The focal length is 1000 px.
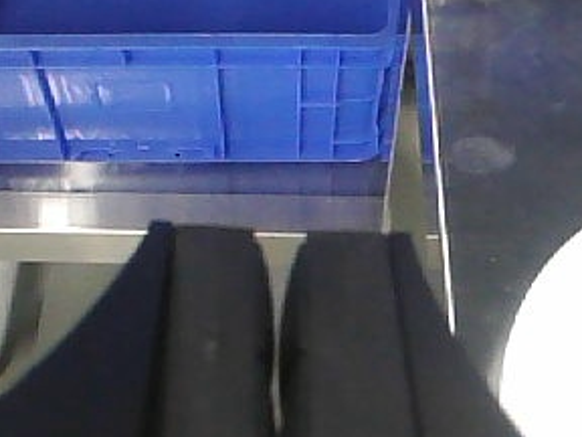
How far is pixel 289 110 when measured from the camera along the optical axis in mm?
778

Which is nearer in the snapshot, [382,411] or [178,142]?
[382,411]

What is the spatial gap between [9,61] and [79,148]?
121 millimetres

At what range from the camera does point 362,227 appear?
82.6 centimetres

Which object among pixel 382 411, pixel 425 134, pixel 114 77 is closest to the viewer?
pixel 382 411

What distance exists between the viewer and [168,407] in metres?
0.09

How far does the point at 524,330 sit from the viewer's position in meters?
0.34

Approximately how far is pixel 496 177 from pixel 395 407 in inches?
11.71

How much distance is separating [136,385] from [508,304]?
0.28 m

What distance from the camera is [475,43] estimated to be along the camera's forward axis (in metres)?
0.41

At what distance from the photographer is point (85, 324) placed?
3.79 inches

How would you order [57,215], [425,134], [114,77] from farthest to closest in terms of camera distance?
[57,215] > [114,77] > [425,134]

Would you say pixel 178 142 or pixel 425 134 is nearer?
pixel 425 134

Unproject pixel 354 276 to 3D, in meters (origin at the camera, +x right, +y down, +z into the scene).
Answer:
(0.007, 0.006, 0.107)

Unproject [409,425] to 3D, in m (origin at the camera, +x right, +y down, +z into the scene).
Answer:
(0.010, 0.017, 0.087)

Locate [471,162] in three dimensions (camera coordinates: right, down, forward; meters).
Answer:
(0.068, -0.021, 0.380)

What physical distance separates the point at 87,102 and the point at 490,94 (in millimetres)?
441

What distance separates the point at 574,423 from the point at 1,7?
2.412 feet

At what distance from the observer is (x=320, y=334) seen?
0.10 meters

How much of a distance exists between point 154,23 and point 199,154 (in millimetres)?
155

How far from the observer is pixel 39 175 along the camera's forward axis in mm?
833

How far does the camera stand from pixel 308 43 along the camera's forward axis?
2.284 ft
